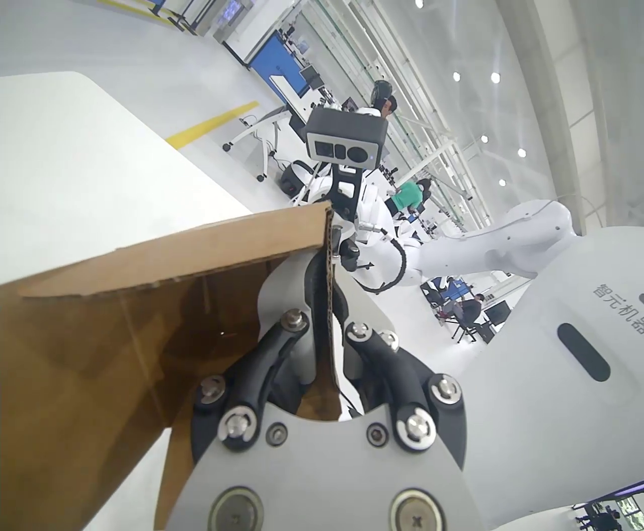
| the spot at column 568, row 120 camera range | 11.2 feet |
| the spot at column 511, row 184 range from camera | 17.1 feet |
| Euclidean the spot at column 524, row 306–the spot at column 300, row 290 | 1.2 feet |
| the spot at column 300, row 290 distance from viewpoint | 0.3 feet |
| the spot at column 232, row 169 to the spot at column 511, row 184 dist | 19.3 feet |
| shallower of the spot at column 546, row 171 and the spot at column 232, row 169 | the spot at column 232, row 169 |
